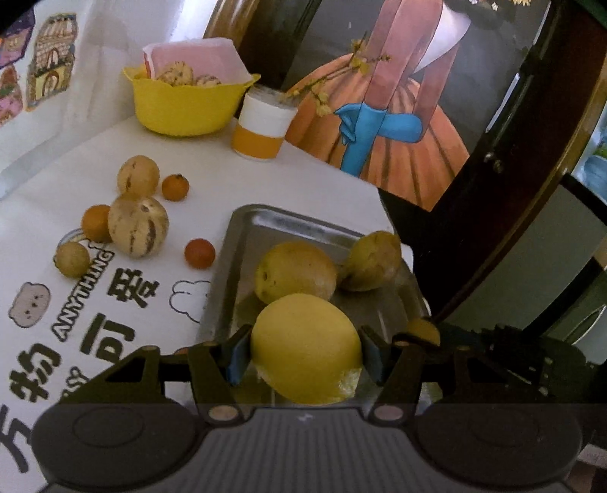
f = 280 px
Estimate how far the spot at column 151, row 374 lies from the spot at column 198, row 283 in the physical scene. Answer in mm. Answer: 135mm
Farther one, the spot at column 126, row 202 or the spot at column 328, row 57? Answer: the spot at column 328, row 57
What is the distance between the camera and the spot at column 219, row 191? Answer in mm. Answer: 307mm
